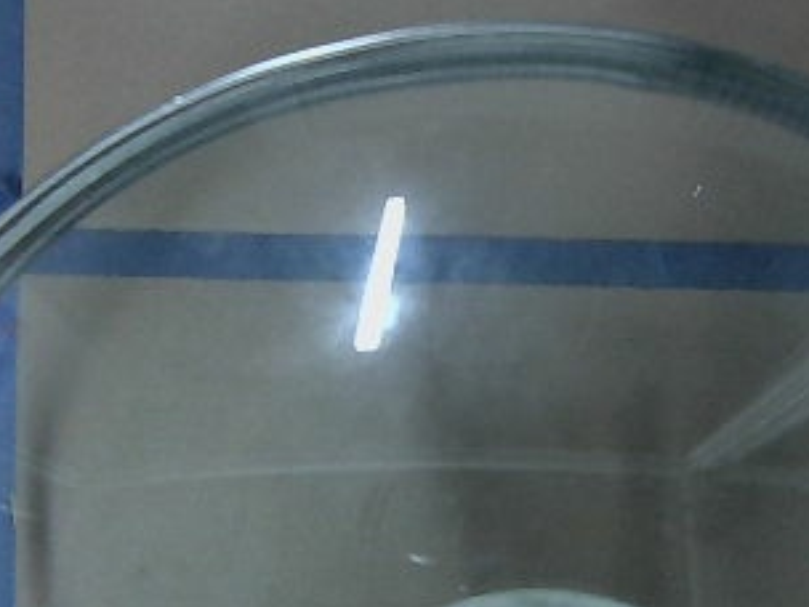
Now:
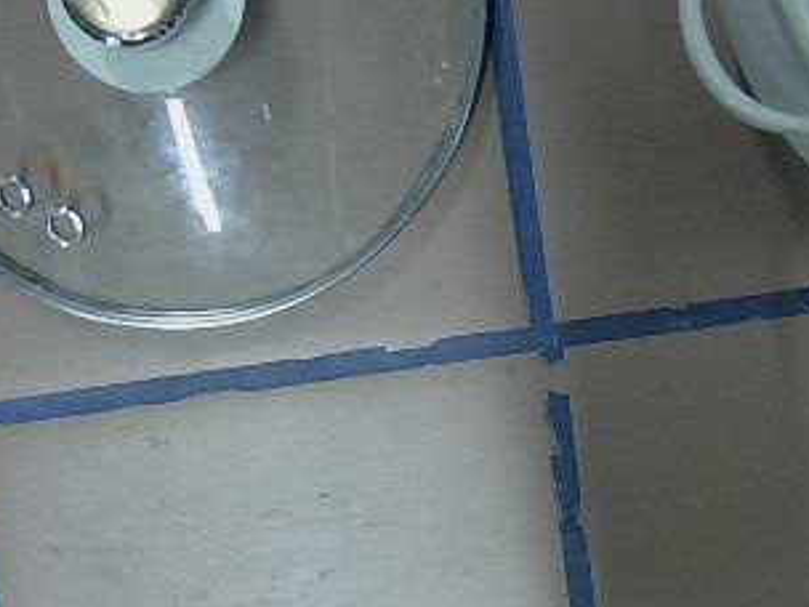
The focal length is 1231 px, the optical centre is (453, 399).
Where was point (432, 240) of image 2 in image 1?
out of view
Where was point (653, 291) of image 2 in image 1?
out of view
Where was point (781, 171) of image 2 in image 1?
out of view
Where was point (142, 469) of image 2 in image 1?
out of view
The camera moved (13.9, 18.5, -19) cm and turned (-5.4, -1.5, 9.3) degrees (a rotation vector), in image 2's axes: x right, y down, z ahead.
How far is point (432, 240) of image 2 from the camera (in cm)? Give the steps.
Same point in image 1: out of view, so can't triangulate
Estimated depth ≈ 47.5 cm
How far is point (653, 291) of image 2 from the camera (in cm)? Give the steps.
Same point in image 1: out of view, so can't triangulate
Estimated depth ≈ 47.5 cm
